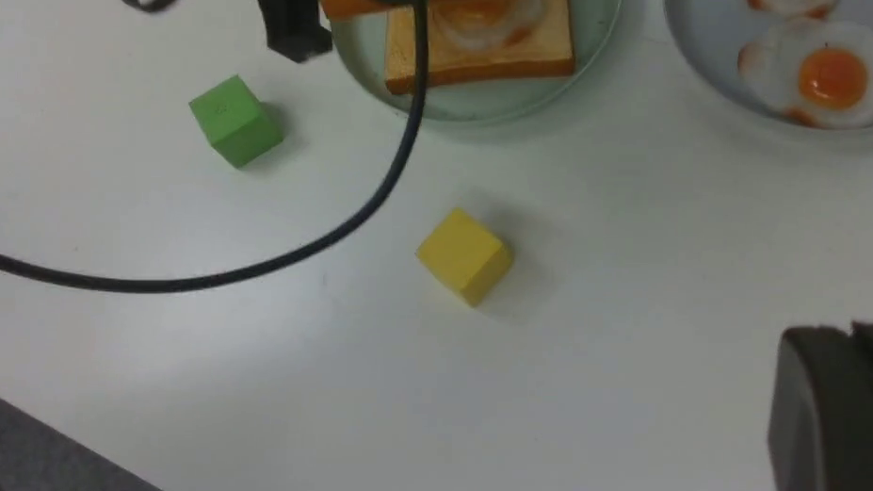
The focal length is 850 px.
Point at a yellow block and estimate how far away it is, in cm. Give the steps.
Position in the image: (463, 253)
Endpoints: (435, 229), (495, 283)
Apparent size = √((495 - 435)² + (283 - 229)²) = 81 px
Physical size ≈ 4.5 cm
Depth = focal length · physical size / apparent size = 850 · 4.5 / 81 = 47.2 cm
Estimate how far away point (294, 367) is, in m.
0.478
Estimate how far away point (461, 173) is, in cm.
51.0
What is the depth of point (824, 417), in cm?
9.0
